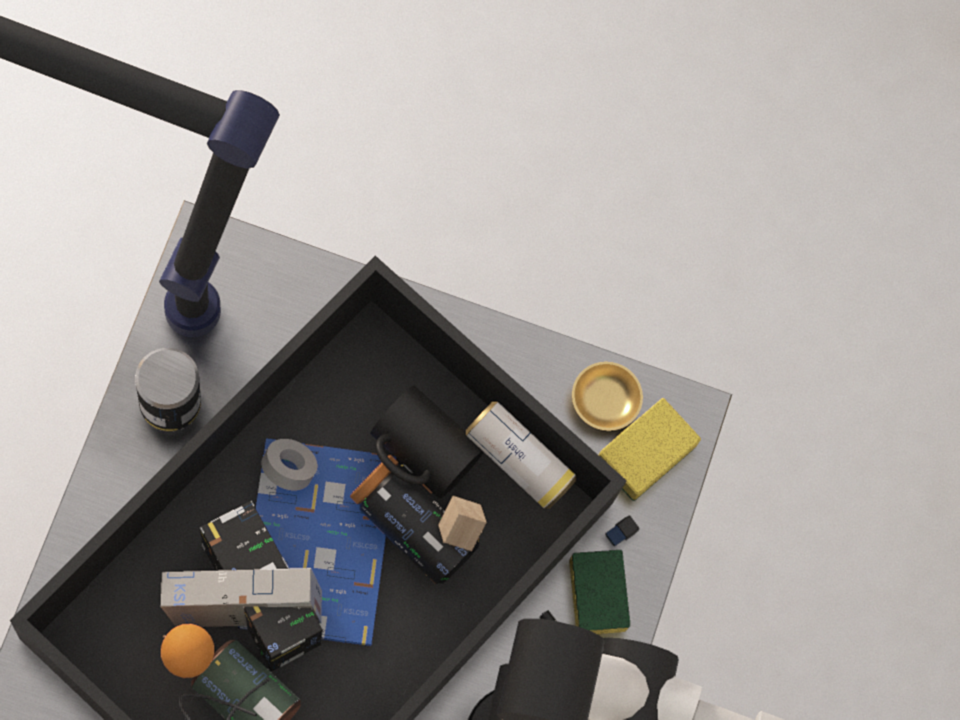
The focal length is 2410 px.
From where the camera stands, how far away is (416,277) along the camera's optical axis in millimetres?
3853

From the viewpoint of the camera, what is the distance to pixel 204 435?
9.082ft

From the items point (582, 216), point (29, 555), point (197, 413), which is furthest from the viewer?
point (582, 216)

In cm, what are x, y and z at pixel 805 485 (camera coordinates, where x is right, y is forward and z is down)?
(51.6, 381.2, 19.9)

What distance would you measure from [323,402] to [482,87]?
1.174 metres

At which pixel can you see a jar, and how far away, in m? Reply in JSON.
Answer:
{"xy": [410, 521], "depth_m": 2.796}

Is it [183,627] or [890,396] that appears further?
[890,396]

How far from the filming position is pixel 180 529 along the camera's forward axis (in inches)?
112.32

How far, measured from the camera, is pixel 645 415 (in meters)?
2.910

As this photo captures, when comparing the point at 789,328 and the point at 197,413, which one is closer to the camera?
the point at 197,413

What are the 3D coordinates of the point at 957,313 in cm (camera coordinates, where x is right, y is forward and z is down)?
(77.8, 391.9, -7.6)

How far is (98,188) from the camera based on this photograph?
12.626 ft

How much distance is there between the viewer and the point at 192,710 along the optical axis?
9.163 ft

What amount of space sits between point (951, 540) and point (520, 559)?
116.1 cm

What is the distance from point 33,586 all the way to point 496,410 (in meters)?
0.581

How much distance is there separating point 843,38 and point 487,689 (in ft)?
5.377

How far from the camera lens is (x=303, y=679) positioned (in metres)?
2.815

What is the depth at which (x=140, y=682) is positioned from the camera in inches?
110.12
